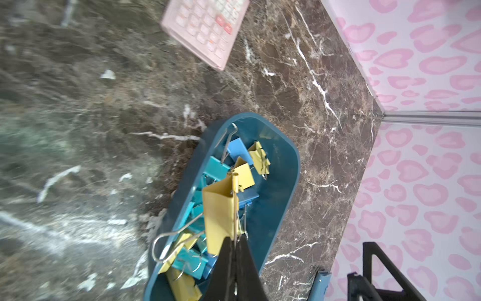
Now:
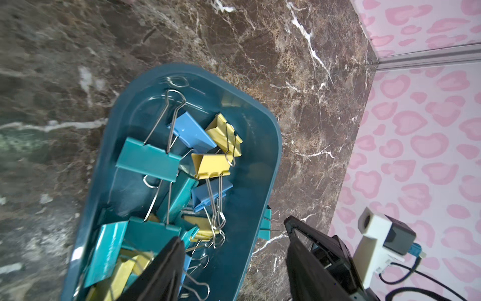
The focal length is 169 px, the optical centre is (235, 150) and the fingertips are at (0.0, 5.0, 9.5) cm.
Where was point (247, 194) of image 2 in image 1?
[269, 207]
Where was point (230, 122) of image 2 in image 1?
[264, 148]
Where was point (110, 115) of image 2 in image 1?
[202, 136]
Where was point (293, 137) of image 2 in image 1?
[306, 168]
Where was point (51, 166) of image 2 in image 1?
[157, 160]
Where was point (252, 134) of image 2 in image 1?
[278, 159]
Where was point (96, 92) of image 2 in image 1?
[189, 119]
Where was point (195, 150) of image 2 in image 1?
[237, 164]
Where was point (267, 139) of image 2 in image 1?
[289, 165]
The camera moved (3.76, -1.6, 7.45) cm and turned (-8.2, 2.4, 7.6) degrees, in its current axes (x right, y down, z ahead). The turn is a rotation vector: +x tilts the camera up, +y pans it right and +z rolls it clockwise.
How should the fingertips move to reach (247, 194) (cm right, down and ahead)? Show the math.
Match in image 1: (269, 207)
Lens distortion: small
Corrected for the turn = (269, 207) rotated by (8.2, -2.4, -7.6) degrees = (266, 177)
Disparity in x = 266 − 247 = 19 px
Pixels from centre = 266 − 235 = 31 px
Depth = (focal length × move right − pixels from centre × move ahead) ÷ disparity = (169 × 3.76 − 31 × 7.45) ÷ 19 = (635.44 − 230.95) ÷ 19 = 404.49 ÷ 19 = 21.3 cm
Right of the camera ≈ 1.6 cm
Down from the camera ≈ 5.3 cm
Offset = (right, down, depth) − fingertips = (1.6, 5.3, 21.3) − (0.0, 5.0, 9.5) = (1.6, 0.3, 11.8) cm
Between the fingers? no
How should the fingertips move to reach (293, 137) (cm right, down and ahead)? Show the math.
Match in image 1: (306, 168)
Lens distortion: small
Corrected for the turn = (306, 168) rotated by (8.2, -2.4, -7.6) degrees = (298, 135)
Disparity in x = 298 − 293 = 5 px, too small to triangulate
Depth ≈ 31.8 cm
Right of the camera ≈ 11.1 cm
Down from the camera ≈ -2.2 cm
Offset = (right, down, depth) − fingertips = (11.1, -2.2, 31.8) − (0.0, 5.0, 9.5) = (11.1, -7.2, 22.3) cm
Between the fingers? no
